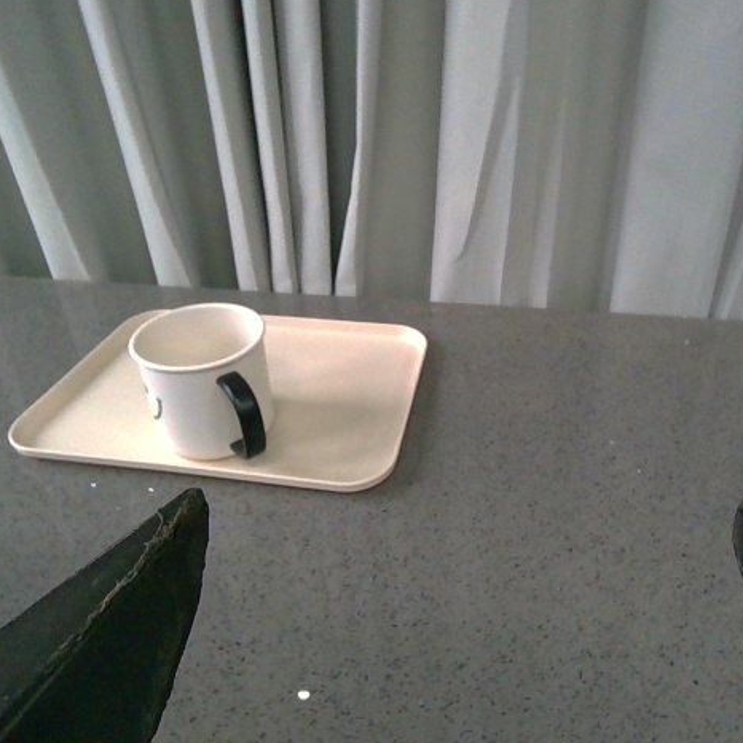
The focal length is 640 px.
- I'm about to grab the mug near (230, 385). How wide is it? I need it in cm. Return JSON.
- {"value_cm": 8.3}
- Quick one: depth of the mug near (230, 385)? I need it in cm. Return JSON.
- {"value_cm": 42.8}
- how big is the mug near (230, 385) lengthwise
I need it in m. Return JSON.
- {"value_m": 0.122}
